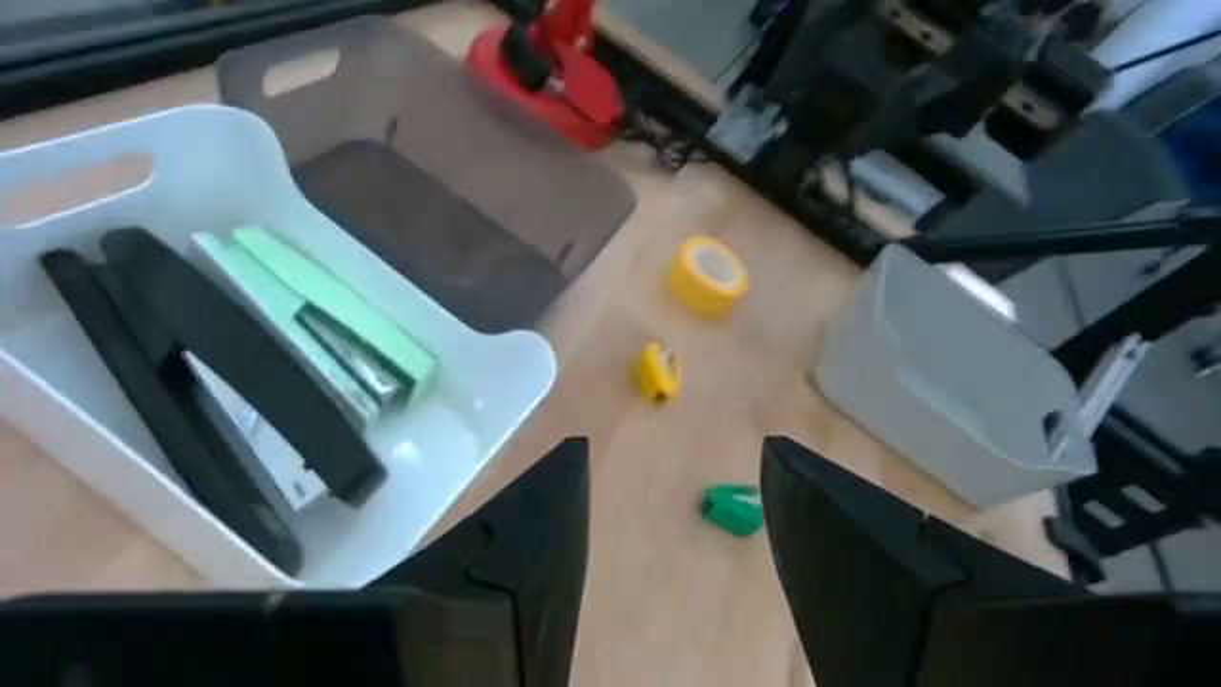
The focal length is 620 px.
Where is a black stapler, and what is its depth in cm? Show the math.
Pixel: (210, 413)
Opposite edges: (151, 429), (262, 327)
Span in pixels = sqrt((262 - 151)**2 + (429 - 327)**2) = 151 px
Real span ~ 5.3 cm
Depth = focal length * real span / span in pixels = 620 * 5.3 / 151 = 21.8 cm
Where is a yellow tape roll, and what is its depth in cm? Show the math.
Pixel: (706, 273)
Opposite edges: (680, 252), (733, 304)
Span in pixels = sqrt((733 - 680)**2 + (304 - 252)**2) = 74 px
Real span ~ 5.6 cm
Depth = focal length * real span / span in pixels = 620 * 5.6 / 74 = 46.9 cm
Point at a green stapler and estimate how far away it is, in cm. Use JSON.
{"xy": [327, 334], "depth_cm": 27.9}
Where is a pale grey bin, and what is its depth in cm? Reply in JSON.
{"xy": [954, 382], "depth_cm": 55.0}
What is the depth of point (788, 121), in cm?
61.8
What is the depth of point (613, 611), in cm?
29.5
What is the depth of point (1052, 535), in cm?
50.4
